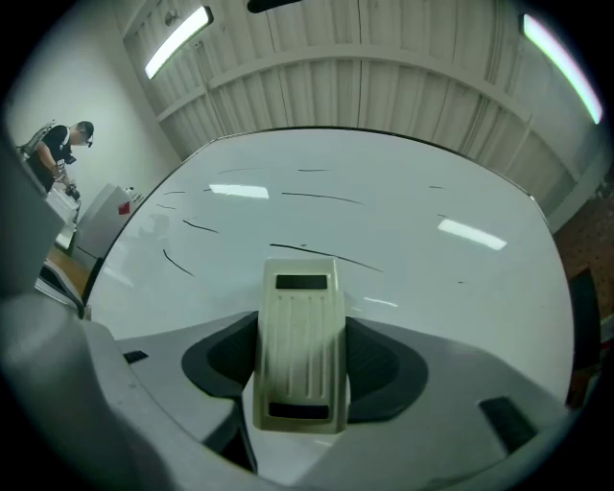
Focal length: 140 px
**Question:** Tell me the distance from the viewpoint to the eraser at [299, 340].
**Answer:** 87 mm

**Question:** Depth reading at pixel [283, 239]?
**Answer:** 147 mm

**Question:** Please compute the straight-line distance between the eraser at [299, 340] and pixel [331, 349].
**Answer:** 22 mm

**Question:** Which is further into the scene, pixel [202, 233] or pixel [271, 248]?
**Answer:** pixel [202, 233]

